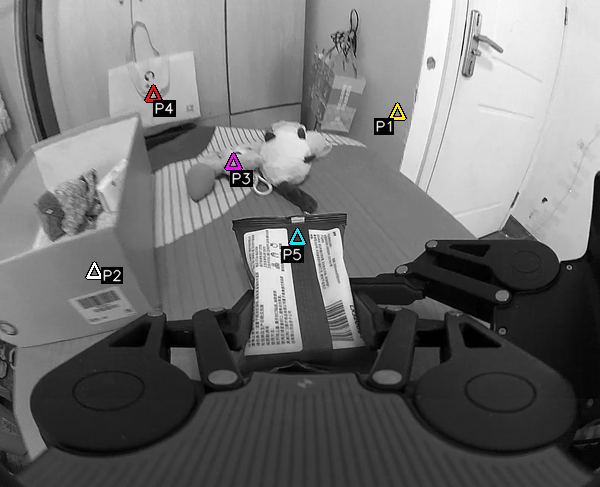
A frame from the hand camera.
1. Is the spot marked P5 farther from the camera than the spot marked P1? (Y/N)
N
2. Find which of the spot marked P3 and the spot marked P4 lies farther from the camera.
The spot marked P4, it's more distant.
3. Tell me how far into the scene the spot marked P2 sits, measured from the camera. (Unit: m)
That's 0.155 m.
